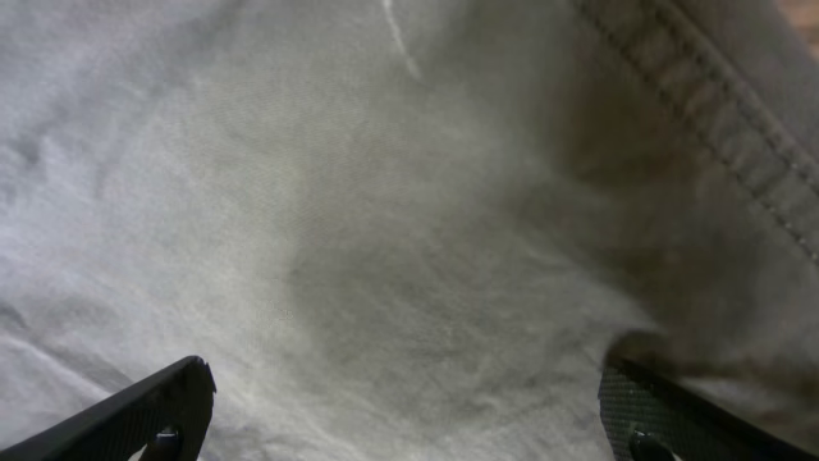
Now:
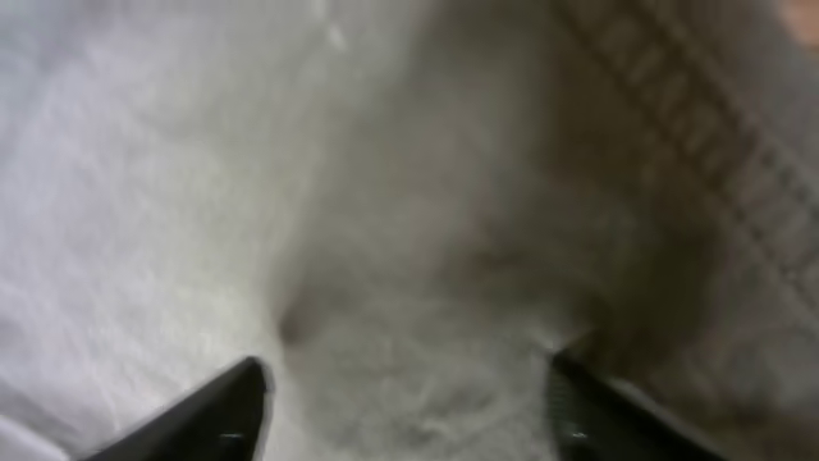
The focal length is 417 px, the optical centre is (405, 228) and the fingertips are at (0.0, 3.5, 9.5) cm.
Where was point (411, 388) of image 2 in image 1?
[468, 368]
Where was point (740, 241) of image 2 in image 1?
[780, 242]
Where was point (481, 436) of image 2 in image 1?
[530, 411]
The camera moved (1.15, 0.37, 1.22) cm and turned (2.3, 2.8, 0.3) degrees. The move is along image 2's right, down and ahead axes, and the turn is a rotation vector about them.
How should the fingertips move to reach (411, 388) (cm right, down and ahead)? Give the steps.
In image 1: (468, 368)
Lens distortion: small
With the camera's turn undone = (468, 368) rotated by (-2.3, -2.8, -0.3) degrees = (449, 386)
Parallax in x = 449 − 411 = 38 px
Pixels from centre = 449 − 405 = 44 px
Depth = (focal length × move right − pixels from centre × move ahead) / parallax = (417 × 1.15 − 44 × 1.22) / 38 = (479.55 − 53.68) / 38 = 425.87 / 38 = 11.2 cm
Right of the camera = (x − centre x) × depth / focal length = (411 − 405) × 11.2 / 417 = 0.2 cm
Down from the camera = (y − centre y) × depth / focal length = (388 − 228) × 11.2 / 417 = 4.3 cm
From the fingertips = (right, down, depth) − fingertips = (0.2, 4.3, 11.2) − (0.0, 3.5, 9.5) = (0.2, 0.8, 1.7) cm
Between the fingers? maybe
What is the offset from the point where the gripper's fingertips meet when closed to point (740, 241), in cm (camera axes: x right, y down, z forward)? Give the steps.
In image 1: (780, 242)
Lens distortion: small
With the camera's turn undone = (780, 242) rotated by (-2.3, -2.8, -0.3) degrees = (745, 256)
Parallax in y = 256 − 241 = 15 px
Pixels from centre = 256 − 228 = 28 px
Depth = (focal length × move down − pixels from centre × move ahead) / parallax = (417 × 0.37 − 28 × 1.22) / 15 = (154.29 − 34.16) / 15 = 120.13 / 15 = 8.0 cm
Right of the camera = (x − centre x) × depth / focal length = (740 − 405) × 8.0 / 417 = 6.4 cm
Down from the camera = (y − centre y) × depth / focal length = (241 − 228) × 8.0 / 417 = 0.2 cm
From the fingertips = (right, down, depth) − fingertips = (6.4, 0.2, 8.0) − (0.0, 3.5, 9.5) = (6.4, -3.3, -1.5) cm
Between the fingers? no
